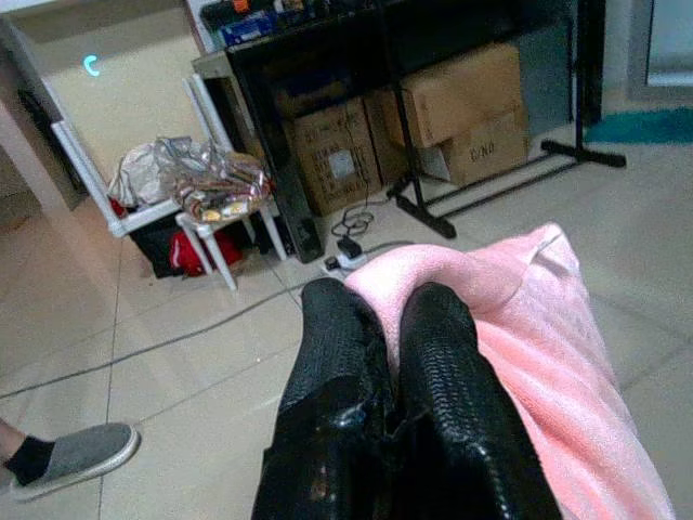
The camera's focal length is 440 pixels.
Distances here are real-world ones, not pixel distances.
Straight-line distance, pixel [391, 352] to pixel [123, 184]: 66.0 inches.
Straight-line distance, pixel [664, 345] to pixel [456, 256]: 35.6 inches.
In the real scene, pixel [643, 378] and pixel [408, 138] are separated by 34.0 inches, point to point.
